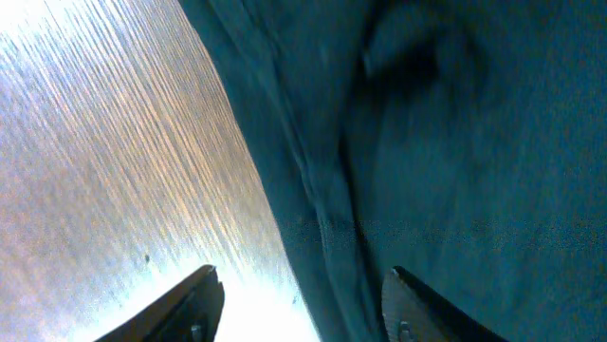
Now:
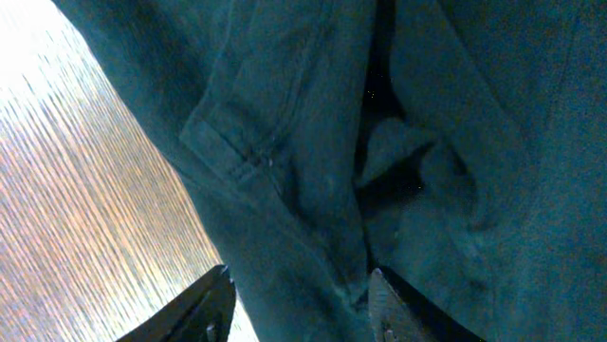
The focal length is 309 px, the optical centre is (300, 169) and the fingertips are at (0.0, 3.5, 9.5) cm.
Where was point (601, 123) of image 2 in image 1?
[600, 11]
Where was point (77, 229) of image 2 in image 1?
[125, 106]
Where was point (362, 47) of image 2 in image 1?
out of view
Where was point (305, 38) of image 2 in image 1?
out of view
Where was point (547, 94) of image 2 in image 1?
out of view
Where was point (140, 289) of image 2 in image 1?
[180, 161]
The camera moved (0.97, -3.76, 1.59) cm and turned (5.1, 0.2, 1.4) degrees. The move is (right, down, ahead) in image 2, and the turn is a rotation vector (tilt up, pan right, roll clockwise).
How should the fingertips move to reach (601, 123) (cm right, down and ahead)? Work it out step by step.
In image 1: (600, 11)
Lens distortion: small
Without the rotation = (600, 11) rotated by (-5.1, -0.2, -1.4) degrees = (582, 38)
Parallax in y = 38 − 123 = -85 px
Pixels from centre = 38 − 169 = -131 px
Depth = (focal length × move down − pixels from centre × move ahead) ÷ parallax = (309 × (-3.76) − (-131) × 1.59) ÷ (-85) = (-1161.84 − (-208.29)) ÷ (-85) = -953.55 ÷ (-85) = 11.2 cm
Right of the camera = (x − centre x) × depth ÷ focal length = (601 − 300) × 11.2 ÷ 309 = 10.9 cm
Down from the camera = (y − centre y) × depth ÷ focal length = (123 − 169) × 11.2 ÷ 309 = -1.7 cm
Offset = (right, down, depth) − fingertips = (10.9, -1.7, 11.2) − (0.0, 3.5, 9.5) = (10.9, -5.2, 1.7) cm
Would the fingertips close on that exact spot? no
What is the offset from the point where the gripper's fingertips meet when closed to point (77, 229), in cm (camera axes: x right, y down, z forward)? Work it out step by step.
In image 1: (125, 106)
Lens distortion: small
Without the rotation = (125, 106) rotated by (-5.1, -0.2, -1.4) degrees = (125, 138)
Parallax in y = 138 − 229 = -91 px
Pixels from centre = 138 − 169 = -31 px
Depth = (focal length × move down − pixels from centre × move ahead) ÷ parallax = (309 × (-3.76) − (-31) × 1.59) ÷ (-91) = (-1161.84 − (-49.29)) ÷ (-91) = -1112.55 ÷ (-91) = 12.2 cm
Right of the camera = (x − centre x) × depth ÷ focal length = (77 − 300) × 12.2 ÷ 309 = -8.8 cm
Down from the camera = (y − centre y) × depth ÷ focal length = (229 − 169) × 12.2 ÷ 309 = 2.4 cm
Offset = (right, down, depth) − fingertips = (-8.8, 2.4, 12.2) − (0.0, 3.5, 9.5) = (-8.8, -1.1, 2.7) cm
Would the fingertips close on that exact spot? no
